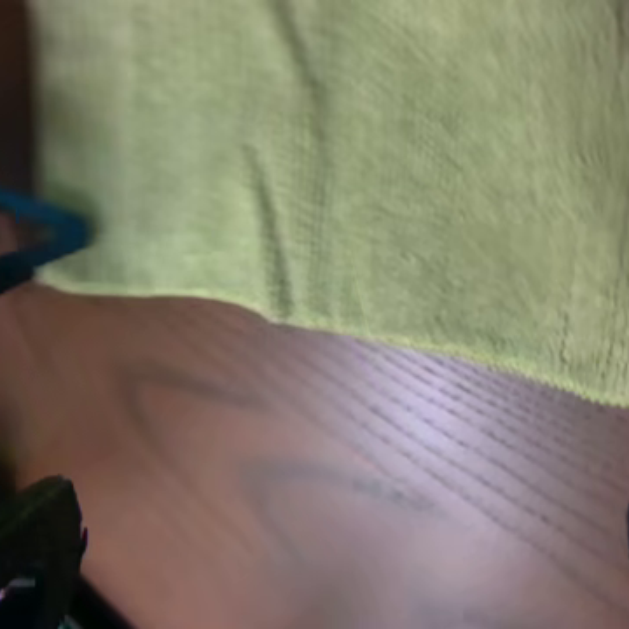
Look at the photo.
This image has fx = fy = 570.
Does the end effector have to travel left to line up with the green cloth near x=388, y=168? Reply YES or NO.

NO

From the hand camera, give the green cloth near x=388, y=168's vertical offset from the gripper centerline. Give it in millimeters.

up: 35 mm

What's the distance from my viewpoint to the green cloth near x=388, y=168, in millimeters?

192 mm

